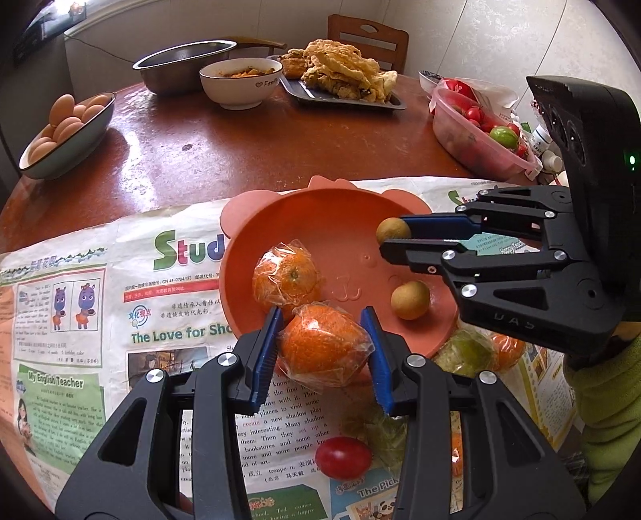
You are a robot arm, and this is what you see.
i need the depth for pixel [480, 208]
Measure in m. about 0.133m
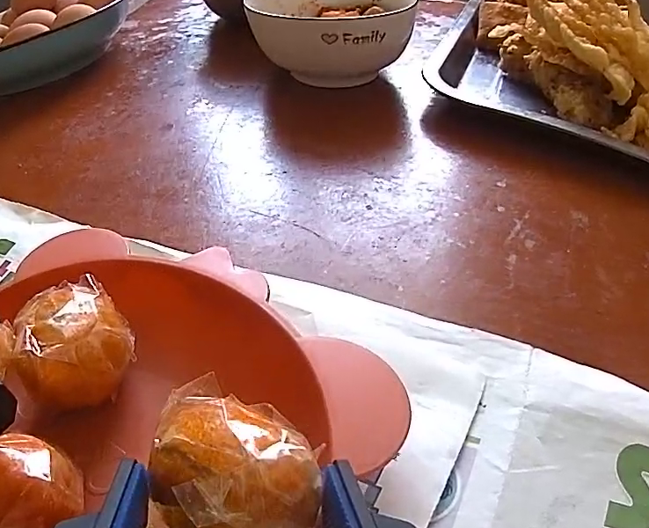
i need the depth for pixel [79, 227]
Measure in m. about 0.242m
